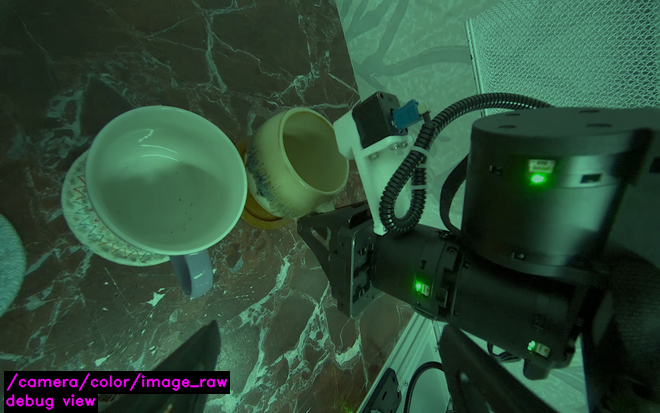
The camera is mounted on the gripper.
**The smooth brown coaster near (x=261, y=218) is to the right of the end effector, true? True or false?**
False.

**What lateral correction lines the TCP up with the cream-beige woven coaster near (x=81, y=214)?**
Left by 18.5 cm.

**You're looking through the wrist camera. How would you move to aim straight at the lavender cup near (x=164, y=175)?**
Left by 14.9 cm, then up by 1.5 cm.

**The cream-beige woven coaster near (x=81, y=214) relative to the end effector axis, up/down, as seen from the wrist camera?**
Up by 0.4 cm.

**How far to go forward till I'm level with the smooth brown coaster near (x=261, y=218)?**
17.9 cm.

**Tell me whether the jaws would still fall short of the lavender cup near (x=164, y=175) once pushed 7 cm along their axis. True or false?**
True.

